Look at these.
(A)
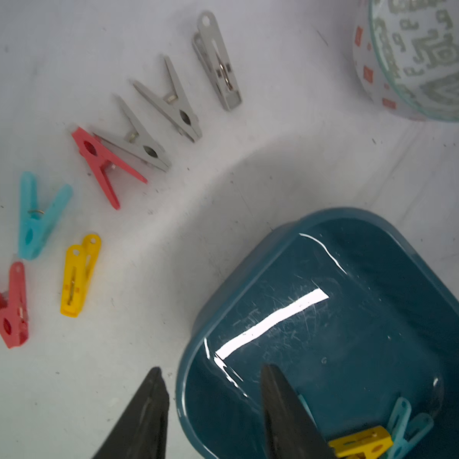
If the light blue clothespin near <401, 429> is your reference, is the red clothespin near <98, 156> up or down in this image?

Up

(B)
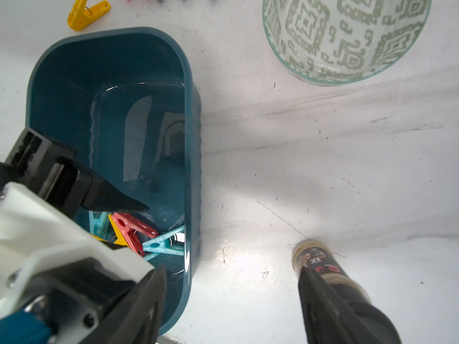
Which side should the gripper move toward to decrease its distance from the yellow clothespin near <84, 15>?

Left

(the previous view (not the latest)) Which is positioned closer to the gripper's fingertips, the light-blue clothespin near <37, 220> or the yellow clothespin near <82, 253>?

The yellow clothespin

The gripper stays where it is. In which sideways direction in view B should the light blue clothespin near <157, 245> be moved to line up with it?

Right

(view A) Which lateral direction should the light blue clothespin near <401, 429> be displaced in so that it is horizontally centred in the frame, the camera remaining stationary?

Left

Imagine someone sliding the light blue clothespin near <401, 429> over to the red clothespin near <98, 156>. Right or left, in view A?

Left

